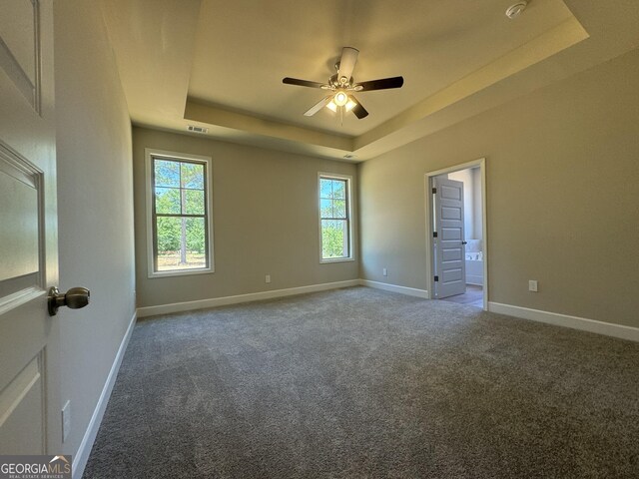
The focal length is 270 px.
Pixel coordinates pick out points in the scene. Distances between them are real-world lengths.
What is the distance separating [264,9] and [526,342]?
12.4ft

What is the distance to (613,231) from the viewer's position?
2.67 meters

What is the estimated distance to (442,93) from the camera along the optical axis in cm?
341

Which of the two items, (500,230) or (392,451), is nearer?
(392,451)

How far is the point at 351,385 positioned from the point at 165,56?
3.11 m

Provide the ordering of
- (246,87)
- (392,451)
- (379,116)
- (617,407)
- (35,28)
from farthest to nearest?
(379,116), (246,87), (617,407), (392,451), (35,28)

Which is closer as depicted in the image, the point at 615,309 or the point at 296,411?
the point at 296,411

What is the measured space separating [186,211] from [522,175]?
4616 millimetres

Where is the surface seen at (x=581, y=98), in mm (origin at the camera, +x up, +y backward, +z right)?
(1463, -2812, 2714)

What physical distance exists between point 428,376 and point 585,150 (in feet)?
9.38

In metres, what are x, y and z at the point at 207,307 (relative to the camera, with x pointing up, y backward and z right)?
(-1.06, -4.20, -1.73)

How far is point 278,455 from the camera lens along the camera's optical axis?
4.45ft

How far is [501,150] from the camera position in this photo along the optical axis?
3482mm

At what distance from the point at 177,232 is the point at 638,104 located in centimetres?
545

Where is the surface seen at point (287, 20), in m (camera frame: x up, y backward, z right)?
(1.84, -2.28, -0.27)

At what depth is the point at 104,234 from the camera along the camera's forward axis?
1899 millimetres

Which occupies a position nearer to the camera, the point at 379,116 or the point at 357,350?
the point at 357,350

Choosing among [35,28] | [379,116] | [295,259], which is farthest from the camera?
[295,259]

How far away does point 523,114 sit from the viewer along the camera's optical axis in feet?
10.7

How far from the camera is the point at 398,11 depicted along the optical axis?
2211 millimetres

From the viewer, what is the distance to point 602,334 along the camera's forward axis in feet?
8.95

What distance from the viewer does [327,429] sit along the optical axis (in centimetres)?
153

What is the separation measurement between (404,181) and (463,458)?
4.14 metres
